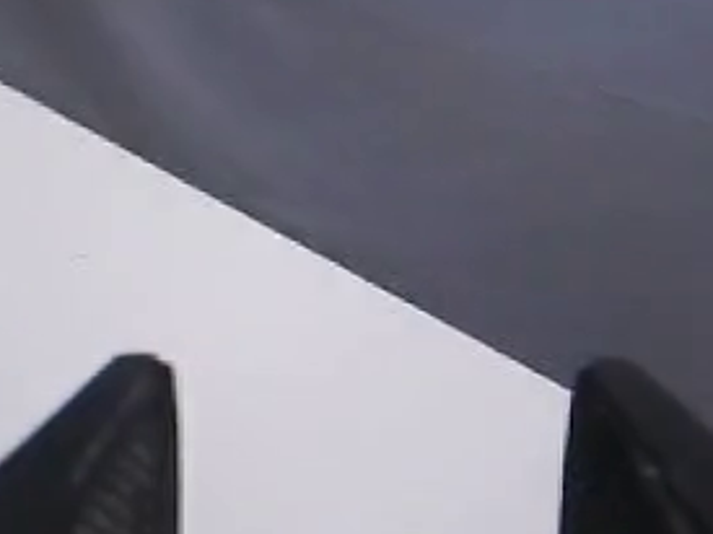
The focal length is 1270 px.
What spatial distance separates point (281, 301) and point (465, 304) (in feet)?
2.21

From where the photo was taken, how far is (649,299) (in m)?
1.12

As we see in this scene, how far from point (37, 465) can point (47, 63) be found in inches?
49.38

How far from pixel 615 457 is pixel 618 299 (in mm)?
1055

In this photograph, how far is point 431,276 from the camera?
122.7 cm

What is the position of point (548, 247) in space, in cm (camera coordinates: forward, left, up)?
(114.2, -17.1, 1.8)

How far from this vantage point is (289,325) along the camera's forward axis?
0.55 metres

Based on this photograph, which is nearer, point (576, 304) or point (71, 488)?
point (71, 488)

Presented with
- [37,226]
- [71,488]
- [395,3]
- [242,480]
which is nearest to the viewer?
[71,488]

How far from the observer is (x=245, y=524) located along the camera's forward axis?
0.47m

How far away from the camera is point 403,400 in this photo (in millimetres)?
532

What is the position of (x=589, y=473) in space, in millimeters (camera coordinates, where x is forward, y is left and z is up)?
(112, -20, -18)

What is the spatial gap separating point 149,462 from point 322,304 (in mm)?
462

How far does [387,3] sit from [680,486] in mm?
1014

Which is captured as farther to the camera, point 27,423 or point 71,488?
point 27,423

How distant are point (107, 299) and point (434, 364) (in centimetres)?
14.2

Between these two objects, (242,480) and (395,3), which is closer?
(242,480)

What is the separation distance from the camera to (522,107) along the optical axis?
1074 millimetres

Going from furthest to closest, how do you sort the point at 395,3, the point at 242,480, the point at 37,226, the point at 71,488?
the point at 395,3, the point at 37,226, the point at 242,480, the point at 71,488

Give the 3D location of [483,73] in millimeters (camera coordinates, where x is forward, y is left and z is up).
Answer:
(1074, -108, 164)

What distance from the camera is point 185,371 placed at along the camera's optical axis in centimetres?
52.2

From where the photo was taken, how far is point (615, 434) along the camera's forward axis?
0.10 m

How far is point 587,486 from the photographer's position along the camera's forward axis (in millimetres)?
113
